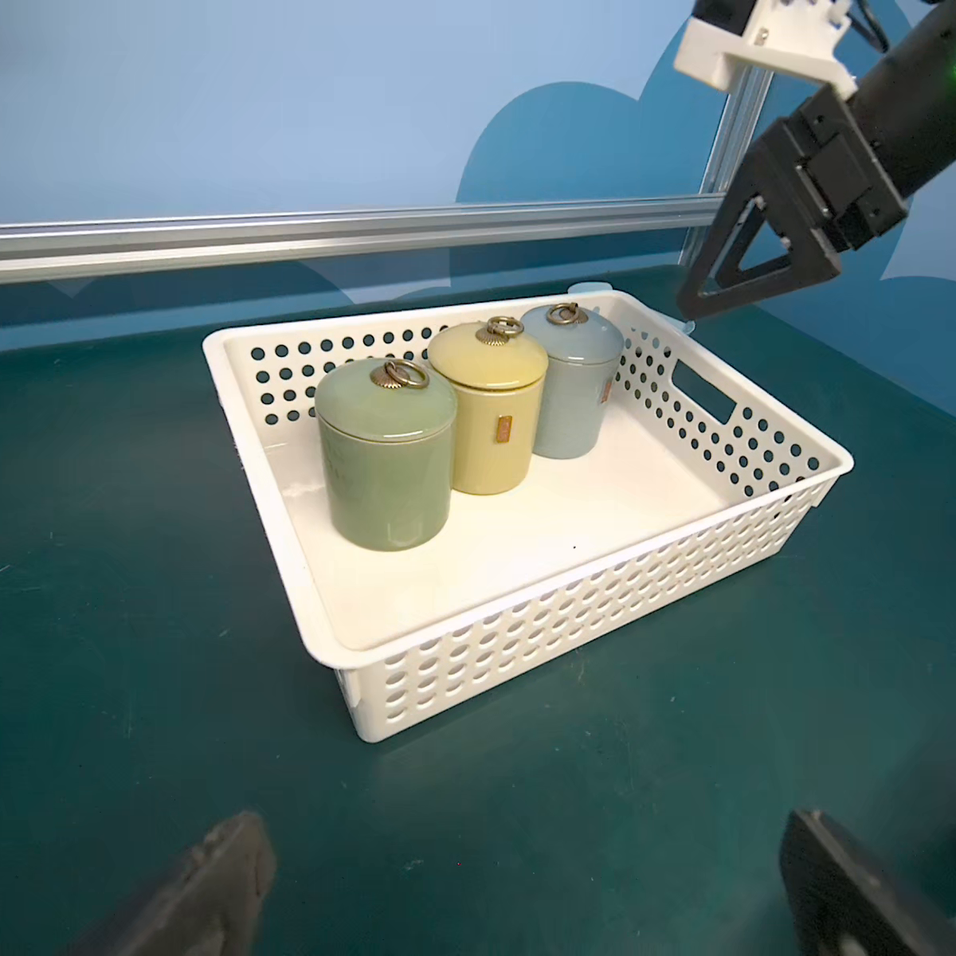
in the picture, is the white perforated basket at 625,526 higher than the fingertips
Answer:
Yep.
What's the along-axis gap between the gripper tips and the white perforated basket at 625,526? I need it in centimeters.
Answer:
27.1 centimeters from the fingertips.
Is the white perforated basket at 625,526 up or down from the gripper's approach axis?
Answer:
Move down.
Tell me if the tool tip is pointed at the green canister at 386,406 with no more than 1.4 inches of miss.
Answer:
nope
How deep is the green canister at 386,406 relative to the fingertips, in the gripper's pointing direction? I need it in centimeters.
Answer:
About 21.7 centimeters, forward only.
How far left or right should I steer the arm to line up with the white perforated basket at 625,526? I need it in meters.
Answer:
Close to 0.069 meters to the right.
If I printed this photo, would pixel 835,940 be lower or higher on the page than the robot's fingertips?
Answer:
Pixel 835,940 is lower in the photo.
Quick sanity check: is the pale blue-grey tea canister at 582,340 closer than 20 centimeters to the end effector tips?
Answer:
nope
